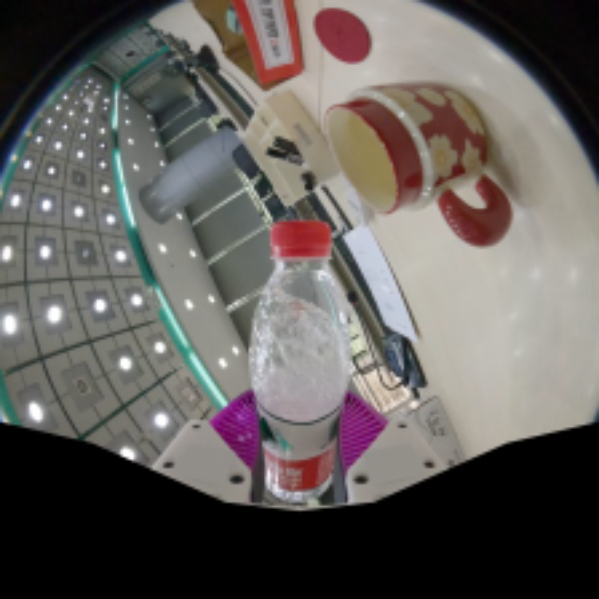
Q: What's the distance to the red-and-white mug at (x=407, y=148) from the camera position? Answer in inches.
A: 3.5
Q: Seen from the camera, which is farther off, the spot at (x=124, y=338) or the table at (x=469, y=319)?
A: spot at (x=124, y=338)
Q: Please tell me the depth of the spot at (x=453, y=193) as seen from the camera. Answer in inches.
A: 4.1
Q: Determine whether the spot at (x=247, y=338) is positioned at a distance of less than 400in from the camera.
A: yes
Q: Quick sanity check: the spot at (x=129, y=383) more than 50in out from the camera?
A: yes
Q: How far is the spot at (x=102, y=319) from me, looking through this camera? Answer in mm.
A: 1827
